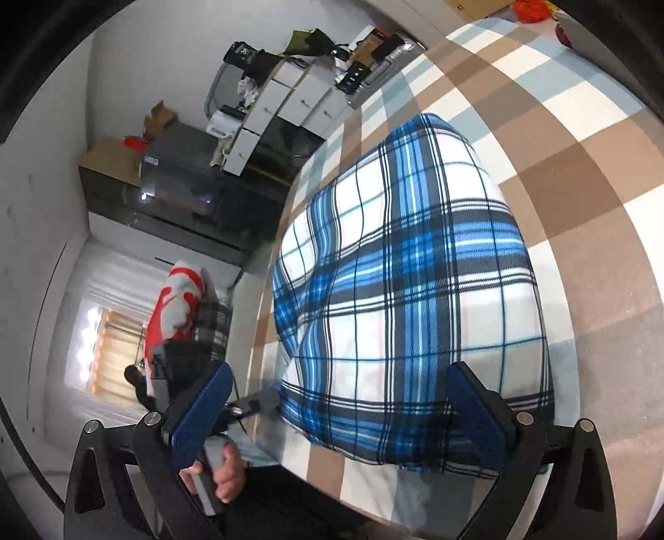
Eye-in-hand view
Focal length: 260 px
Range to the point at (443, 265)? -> Approximately 14.6 cm.
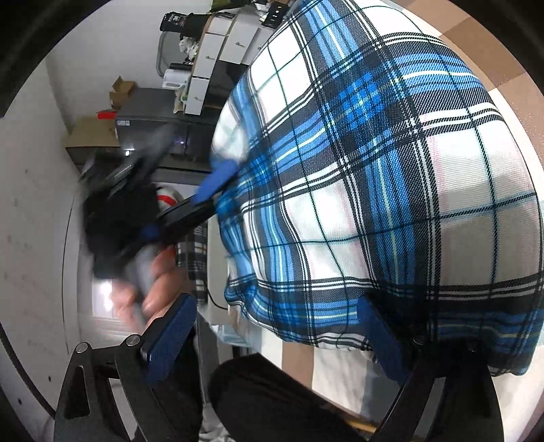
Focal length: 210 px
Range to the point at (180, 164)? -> Approximately 217.3 cm.
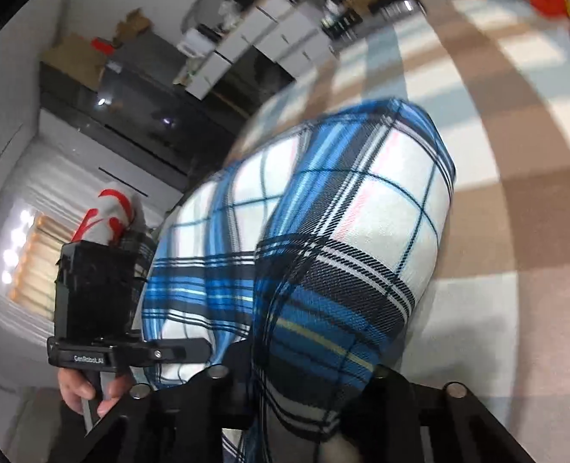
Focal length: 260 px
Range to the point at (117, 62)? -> Approximately 129.2 cm.
